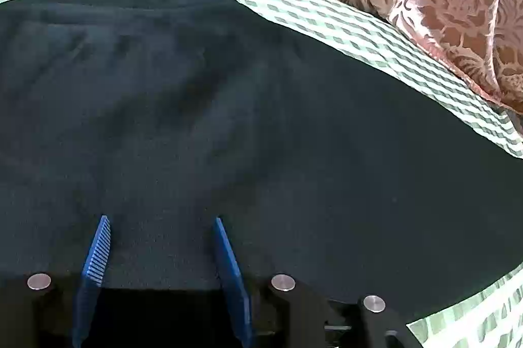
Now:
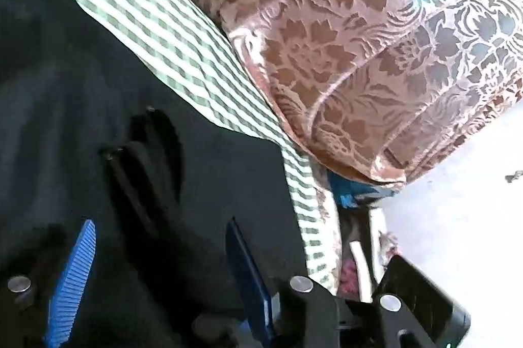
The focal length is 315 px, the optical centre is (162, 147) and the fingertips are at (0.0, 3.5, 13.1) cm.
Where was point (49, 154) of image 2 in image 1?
[284, 123]
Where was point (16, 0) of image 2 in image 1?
[207, 23]
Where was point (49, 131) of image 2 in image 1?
[277, 106]
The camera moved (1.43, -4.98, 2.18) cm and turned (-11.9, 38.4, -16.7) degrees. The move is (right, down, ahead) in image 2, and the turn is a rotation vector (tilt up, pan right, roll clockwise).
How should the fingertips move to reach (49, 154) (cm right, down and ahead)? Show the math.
Match in image 1: (284, 123)
Lens distortion: small
Corrected for the turn = (284, 123) rotated by (11.9, -38.4, 16.7) degrees = (79, 60)
Disparity in y = 60 - 154 = -94 px
Pixels from centre = 60 - 147 = -87 px
Depth = (focal length * move down - pixels from centre * move ahead) / disparity = (315 * (-4.98) - (-87) * 2.18) / (-94) = (-1568.7 - (-189.66)) / (-94) = -1379.04 / (-94) = 14.7 cm
Right of the camera ≈ -5.5 cm
Down from the camera ≈ 0.4 cm
Offset = (right, down, depth) - fingertips = (-5.5, 0.4, 14.7) - (0.0, 3.5, 13.1) = (-5.5, -3.1, 1.6) cm
Is that point where the fingertips would close? no
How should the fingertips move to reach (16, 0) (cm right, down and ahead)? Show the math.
Match in image 1: (207, 23)
Lens distortion: too large to triangulate
Depth by eye ≈ 14.3 cm
Right of the camera ≈ -7.9 cm
Down from the camera ≈ -7.9 cm
Offset = (right, down, depth) - fingertips = (-7.9, -7.9, 14.3) - (0.0, 3.5, 13.1) = (-7.9, -11.4, 1.2) cm
Is that point where the fingertips would close? no
